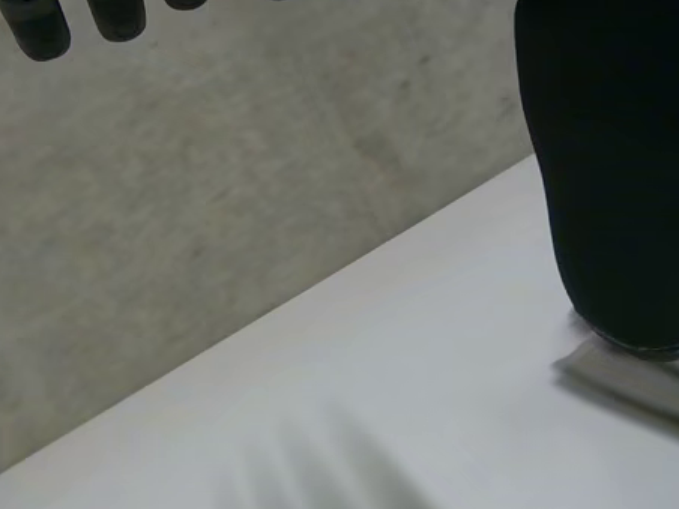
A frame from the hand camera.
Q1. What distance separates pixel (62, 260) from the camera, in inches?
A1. The camera is 23.8 inches from pixel (62, 260).

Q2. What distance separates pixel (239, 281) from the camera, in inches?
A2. The camera is 26.1 inches from pixel (239, 281).

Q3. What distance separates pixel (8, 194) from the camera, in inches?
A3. The camera is 22.9 inches from pixel (8, 194).

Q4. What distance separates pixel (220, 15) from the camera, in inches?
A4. The camera is 24.5 inches from pixel (220, 15).

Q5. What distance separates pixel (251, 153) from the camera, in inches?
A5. The camera is 25.6 inches from pixel (251, 153).

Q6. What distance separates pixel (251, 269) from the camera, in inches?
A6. The camera is 26.2 inches from pixel (251, 269).

